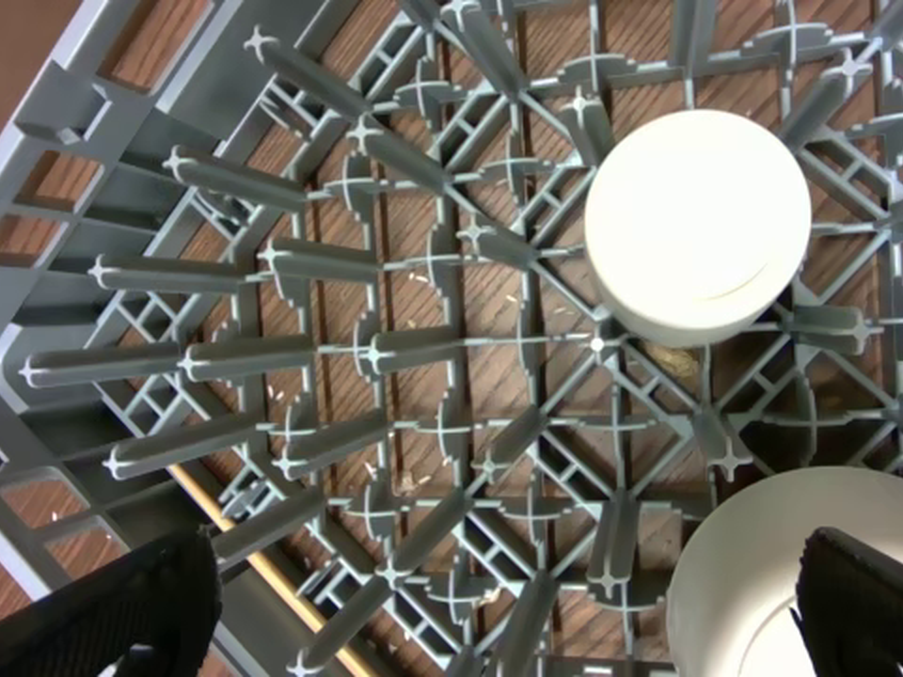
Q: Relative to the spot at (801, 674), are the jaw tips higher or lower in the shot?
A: higher
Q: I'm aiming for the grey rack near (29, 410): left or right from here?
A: left
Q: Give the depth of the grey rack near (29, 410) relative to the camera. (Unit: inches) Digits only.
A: 11.5
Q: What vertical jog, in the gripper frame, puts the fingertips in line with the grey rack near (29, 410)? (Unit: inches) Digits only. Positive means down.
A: 3.3
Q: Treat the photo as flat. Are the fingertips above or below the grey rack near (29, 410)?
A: below
